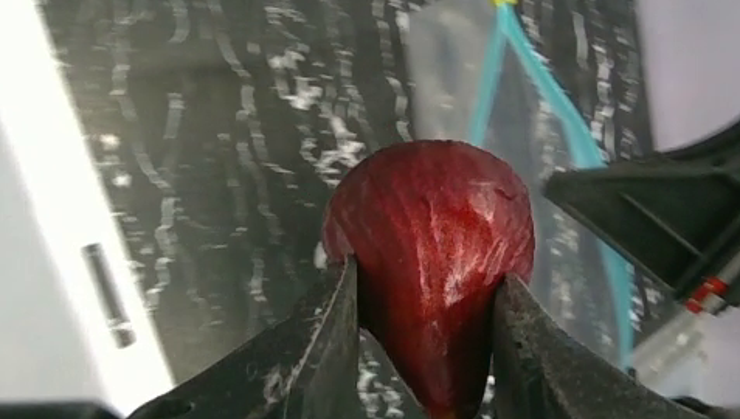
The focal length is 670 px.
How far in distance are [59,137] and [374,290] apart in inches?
5.56

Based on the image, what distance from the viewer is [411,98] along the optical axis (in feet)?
1.750

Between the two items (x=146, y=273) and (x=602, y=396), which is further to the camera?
(x=146, y=273)

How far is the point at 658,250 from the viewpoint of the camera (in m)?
0.312

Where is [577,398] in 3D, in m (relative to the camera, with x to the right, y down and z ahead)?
(0.023, 0.021, 0.073)

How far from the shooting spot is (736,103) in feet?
2.526

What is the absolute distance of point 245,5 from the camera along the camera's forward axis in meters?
0.437

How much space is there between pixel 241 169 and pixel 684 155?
0.263 metres

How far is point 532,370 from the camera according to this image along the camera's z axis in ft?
0.280

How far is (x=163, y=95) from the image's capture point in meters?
0.401

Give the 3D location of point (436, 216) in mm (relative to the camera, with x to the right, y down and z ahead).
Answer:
(13, 1, 132)

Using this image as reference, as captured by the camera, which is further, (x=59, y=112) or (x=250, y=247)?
(x=250, y=247)

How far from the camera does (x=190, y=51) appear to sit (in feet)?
1.352

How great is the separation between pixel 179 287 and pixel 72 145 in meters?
0.191

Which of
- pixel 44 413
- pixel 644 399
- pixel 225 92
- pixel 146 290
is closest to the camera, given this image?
pixel 44 413

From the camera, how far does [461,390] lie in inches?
4.99

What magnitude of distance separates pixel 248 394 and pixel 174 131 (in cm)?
35.0

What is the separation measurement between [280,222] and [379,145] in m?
0.106

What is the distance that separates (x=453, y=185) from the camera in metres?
0.136

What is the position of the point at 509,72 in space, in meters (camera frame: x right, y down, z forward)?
(0.064, -0.063, 0.301)

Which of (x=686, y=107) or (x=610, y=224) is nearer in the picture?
(x=610, y=224)

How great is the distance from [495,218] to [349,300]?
0.036 m

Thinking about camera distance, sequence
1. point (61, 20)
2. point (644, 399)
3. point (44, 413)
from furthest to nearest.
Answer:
point (61, 20) → point (644, 399) → point (44, 413)
